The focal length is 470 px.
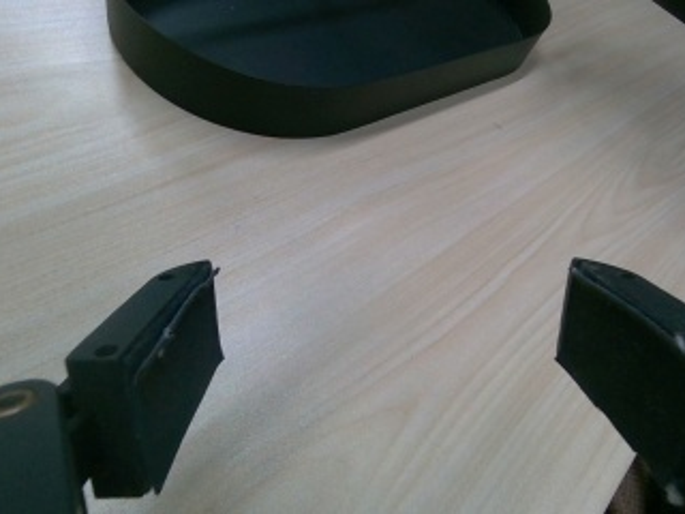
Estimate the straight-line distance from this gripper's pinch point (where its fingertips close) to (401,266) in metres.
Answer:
0.082

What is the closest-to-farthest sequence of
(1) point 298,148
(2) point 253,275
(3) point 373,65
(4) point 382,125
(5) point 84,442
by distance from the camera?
(5) point 84,442
(2) point 253,275
(1) point 298,148
(4) point 382,125
(3) point 373,65

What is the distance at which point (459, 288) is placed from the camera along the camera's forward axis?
197 mm

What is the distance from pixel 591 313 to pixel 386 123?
18.0 cm

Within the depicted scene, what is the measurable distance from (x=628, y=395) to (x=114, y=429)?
81mm

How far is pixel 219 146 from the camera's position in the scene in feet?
0.655

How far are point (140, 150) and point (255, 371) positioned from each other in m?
0.101

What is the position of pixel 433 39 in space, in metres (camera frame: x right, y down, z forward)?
(0.060, -0.142, 0.303)

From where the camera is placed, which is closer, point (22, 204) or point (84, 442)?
point (84, 442)

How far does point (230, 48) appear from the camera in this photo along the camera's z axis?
0.775 feet

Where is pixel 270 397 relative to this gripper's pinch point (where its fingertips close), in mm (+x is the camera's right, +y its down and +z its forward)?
(-33, 37, 36)

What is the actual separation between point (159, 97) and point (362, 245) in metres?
0.111

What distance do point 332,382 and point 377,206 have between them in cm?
8.5

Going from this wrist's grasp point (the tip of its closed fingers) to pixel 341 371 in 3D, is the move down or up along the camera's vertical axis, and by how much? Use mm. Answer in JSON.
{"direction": "down", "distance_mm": 32}

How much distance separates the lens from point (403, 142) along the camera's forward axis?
238 mm

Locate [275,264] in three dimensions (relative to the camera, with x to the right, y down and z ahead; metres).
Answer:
(-0.025, 0.003, 0.176)

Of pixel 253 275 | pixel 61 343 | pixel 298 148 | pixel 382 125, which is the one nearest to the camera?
pixel 61 343

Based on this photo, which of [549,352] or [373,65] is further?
[373,65]

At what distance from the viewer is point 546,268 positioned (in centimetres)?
22.0

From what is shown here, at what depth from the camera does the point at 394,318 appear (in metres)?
0.179

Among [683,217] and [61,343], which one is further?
[683,217]

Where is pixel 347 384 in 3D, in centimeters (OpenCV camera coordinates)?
(0.2, 4.4, 15.9)

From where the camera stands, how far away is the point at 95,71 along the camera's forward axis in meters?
0.201

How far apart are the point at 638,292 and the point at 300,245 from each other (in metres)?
0.126

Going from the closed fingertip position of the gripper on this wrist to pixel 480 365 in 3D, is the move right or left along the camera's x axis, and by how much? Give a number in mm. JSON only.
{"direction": "right", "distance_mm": 43}

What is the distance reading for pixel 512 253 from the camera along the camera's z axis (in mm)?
219

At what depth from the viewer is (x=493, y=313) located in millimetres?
195
